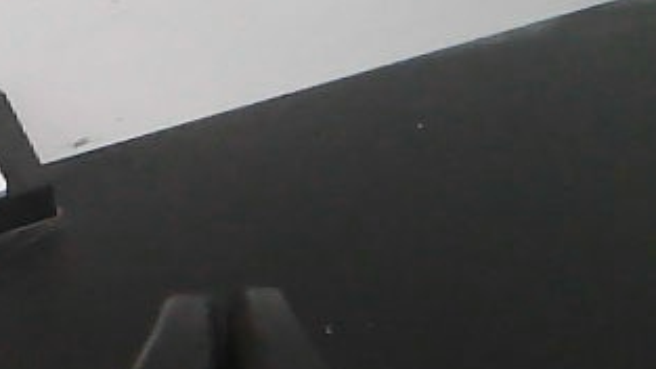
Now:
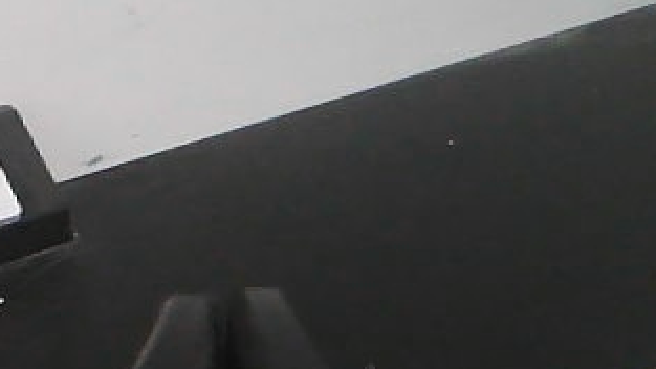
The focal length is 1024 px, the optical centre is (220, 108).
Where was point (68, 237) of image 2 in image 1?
[52, 213]
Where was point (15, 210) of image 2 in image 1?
[1, 186]
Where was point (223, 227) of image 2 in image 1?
[202, 204]
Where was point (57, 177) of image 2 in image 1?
[43, 158]
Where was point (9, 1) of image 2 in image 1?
out of view
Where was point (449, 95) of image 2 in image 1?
[425, 82]
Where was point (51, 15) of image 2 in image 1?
[39, 2]
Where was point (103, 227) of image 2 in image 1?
[88, 204]
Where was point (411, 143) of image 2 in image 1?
[386, 127]
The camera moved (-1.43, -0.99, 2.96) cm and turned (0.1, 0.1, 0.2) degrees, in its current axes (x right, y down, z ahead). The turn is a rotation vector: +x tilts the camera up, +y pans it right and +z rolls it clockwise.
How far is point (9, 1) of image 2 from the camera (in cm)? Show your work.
Match in image 1: out of view, so can't triangulate
Depth by eye ≈ 67.9 cm
